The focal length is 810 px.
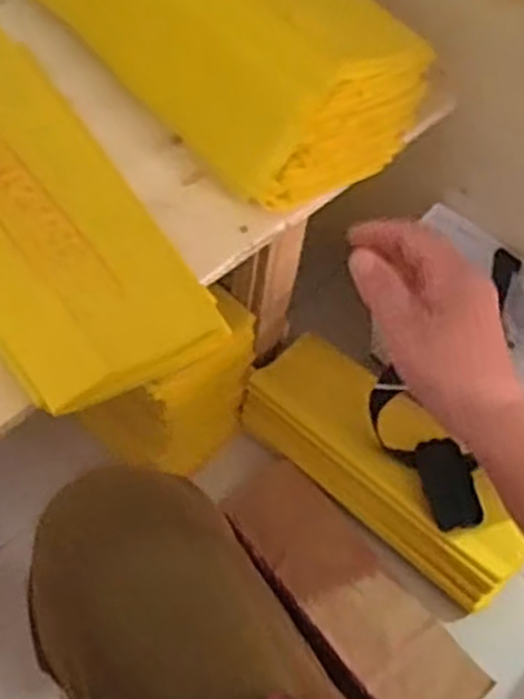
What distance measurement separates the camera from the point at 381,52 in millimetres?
678

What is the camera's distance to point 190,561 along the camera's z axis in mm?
455

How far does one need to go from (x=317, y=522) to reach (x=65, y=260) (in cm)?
52.0

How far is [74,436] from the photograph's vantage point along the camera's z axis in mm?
957

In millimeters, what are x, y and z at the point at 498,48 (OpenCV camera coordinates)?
(194, -243, 746)

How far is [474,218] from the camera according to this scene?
3.035 ft

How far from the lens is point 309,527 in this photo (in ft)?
3.171

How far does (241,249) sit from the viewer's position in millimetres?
671

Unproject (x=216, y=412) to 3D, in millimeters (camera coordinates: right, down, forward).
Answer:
(-56, 79, 981)

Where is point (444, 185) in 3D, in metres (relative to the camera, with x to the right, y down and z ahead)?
(0.192, -0.167, 0.930)

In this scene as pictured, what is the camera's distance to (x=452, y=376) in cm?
42.0

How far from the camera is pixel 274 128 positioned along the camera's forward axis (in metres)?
0.664

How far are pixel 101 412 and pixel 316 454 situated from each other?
26.3cm

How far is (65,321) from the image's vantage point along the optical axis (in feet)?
1.792
